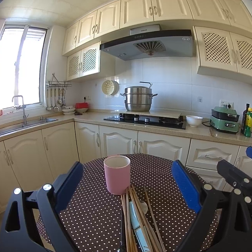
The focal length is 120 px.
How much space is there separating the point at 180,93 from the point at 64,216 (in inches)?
55.93

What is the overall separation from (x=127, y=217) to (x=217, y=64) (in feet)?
3.927

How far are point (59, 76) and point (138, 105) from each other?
140.0cm

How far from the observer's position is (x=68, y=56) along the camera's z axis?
159.2 cm

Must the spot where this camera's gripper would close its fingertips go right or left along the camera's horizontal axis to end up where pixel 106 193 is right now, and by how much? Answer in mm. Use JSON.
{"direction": "left", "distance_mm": 67}

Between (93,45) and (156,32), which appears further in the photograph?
(93,45)

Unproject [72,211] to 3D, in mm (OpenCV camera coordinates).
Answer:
(-155, 245, 253)

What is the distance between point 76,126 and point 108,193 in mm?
1135

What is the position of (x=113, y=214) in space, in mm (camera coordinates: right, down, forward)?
(-35, 242, 259)

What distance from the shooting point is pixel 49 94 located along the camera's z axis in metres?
1.483

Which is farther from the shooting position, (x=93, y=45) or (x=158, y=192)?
(x=93, y=45)

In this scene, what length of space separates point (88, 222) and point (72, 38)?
81.81 inches

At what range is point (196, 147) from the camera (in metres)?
0.727

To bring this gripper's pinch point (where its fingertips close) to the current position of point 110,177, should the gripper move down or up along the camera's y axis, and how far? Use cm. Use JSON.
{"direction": "down", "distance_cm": 11.7}

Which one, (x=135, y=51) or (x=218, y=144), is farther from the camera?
(x=135, y=51)

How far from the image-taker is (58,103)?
1.640 metres

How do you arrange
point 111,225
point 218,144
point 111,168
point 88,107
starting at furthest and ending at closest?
point 88,107 > point 218,144 > point 111,168 > point 111,225

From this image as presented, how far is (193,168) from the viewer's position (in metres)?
0.759

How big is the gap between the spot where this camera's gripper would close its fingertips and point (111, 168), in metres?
0.216

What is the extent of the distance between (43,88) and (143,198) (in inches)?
73.56

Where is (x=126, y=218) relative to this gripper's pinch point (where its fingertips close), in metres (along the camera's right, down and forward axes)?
(0.001, 0.200, 0.108)

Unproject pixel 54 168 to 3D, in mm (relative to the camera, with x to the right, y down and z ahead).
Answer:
(-804, 477, 1102)

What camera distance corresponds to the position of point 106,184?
36.1 centimetres

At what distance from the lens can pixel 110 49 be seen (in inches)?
41.52

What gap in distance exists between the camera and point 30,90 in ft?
4.173

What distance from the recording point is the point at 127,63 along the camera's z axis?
58.05 inches

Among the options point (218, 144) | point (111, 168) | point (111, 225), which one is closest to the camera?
point (111, 225)
